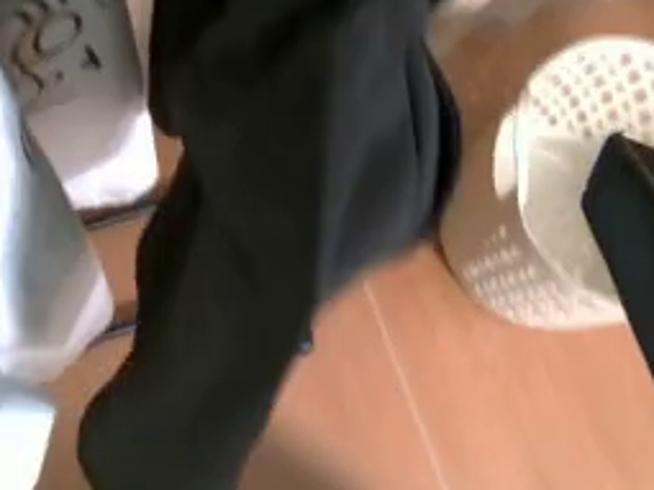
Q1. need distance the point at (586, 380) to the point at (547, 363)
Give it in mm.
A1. 68 mm.

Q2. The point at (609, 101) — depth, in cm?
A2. 132.3 cm.

